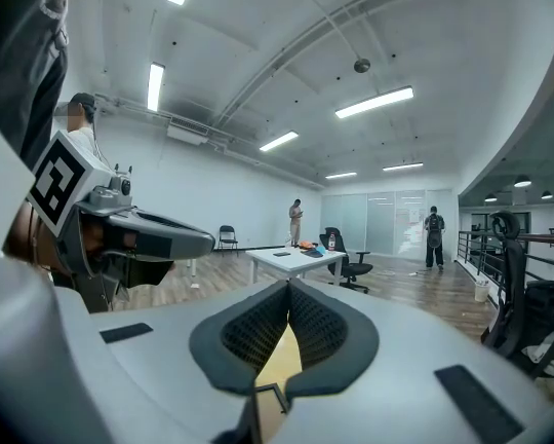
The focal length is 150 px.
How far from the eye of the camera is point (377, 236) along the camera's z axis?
16.624 ft

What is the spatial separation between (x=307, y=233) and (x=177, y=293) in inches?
219.23

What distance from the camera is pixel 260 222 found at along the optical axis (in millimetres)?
5299

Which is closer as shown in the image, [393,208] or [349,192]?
[393,208]

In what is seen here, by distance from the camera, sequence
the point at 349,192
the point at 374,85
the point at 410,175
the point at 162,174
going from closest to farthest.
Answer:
the point at 374,85 < the point at 162,174 < the point at 410,175 < the point at 349,192

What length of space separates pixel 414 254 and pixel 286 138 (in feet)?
17.57

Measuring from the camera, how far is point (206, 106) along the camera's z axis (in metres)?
2.83

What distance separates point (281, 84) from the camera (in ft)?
7.72

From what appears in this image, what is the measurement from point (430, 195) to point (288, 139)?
16.164 ft

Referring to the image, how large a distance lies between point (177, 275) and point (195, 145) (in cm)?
340.7

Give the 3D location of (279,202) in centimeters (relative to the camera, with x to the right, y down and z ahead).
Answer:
(9.0, -70.5, 573.3)

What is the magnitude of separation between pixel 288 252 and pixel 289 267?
20.21 inches

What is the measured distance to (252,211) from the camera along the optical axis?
5.11 meters

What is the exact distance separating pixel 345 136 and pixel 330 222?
3.72 m

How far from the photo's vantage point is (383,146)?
4.11 metres

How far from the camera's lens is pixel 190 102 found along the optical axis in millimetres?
2662

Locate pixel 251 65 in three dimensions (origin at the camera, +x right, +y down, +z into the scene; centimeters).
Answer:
(-46.7, -248.7, 176.3)

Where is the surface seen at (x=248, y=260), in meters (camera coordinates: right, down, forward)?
(-0.730, 0.998, 3.991)

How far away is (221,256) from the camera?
406.3cm

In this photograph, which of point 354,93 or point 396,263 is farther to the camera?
point 396,263

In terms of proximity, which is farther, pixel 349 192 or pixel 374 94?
pixel 349 192

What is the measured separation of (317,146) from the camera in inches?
191.46

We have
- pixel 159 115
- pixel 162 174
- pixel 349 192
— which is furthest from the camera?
pixel 349 192
